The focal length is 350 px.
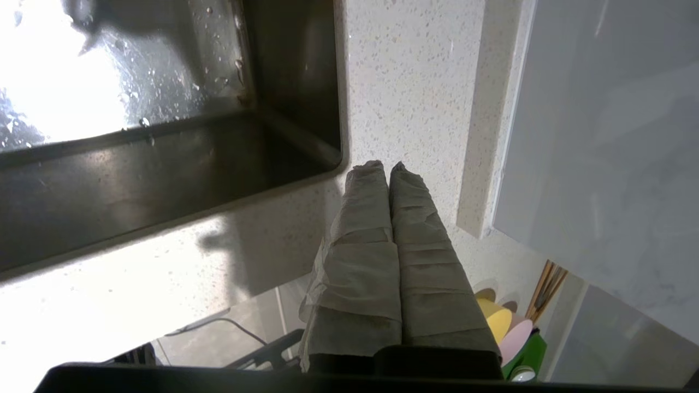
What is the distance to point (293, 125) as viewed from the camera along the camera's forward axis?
369mm

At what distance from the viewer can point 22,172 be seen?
0.330 metres

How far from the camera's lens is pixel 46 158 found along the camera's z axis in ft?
1.111
